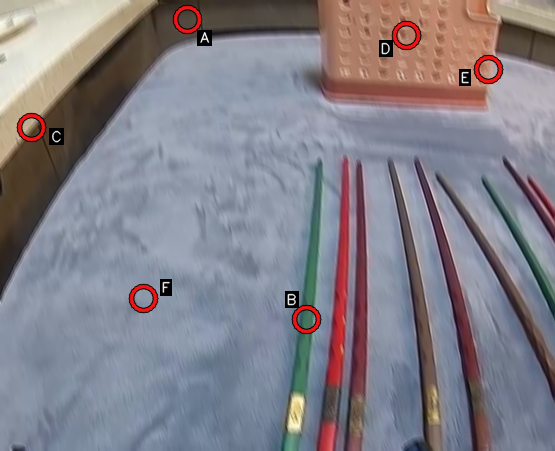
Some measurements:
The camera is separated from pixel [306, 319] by 234 millimeters.
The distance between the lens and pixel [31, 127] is 370 millimeters.
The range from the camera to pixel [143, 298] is 247 millimeters.
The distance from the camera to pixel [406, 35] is 387 millimeters.
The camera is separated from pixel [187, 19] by 819 millimeters.
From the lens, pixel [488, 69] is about 416 millimeters away.
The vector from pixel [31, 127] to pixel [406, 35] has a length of 368 millimeters.
